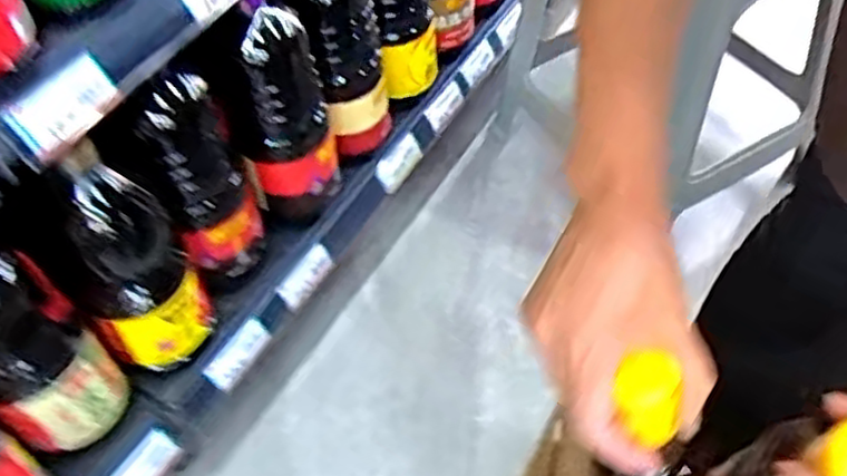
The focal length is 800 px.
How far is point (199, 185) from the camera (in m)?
0.761
